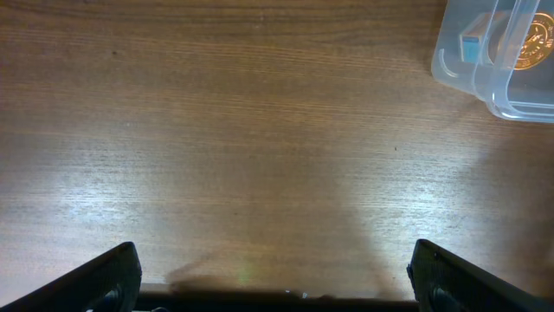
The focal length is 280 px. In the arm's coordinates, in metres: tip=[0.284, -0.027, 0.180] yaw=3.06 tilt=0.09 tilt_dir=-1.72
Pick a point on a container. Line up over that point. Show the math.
Container: pixel (493, 59)
Going straight down, the gripper lands at: (276, 120)
Offset right in the picture ≈ 0.128 m
Offset up in the picture ≈ 0.063 m
Picture right, in the arm's axes = (cos(yaw), sin(yaw)) = (cos(3.06), sin(3.06)) = (-0.997, 0.082)
Picture up, in the arm's axes = (-sin(yaw), cos(yaw)) = (-0.082, -0.997)
Move = offset right × picture right + offset up × picture up = 0.128 × (-0.997, 0.082) + 0.063 × (-0.082, -0.997) = (-0.133, -0.052) m
New position = tip + move = (0.284, -0.027) + (-0.133, -0.052) = (0.151, -0.079) m
Distance to move = √((-0.133)² + (-0.052)²) = 0.143 m
Lined up already (within 0.02 m)? 0.143 ≥ 0.02, so no
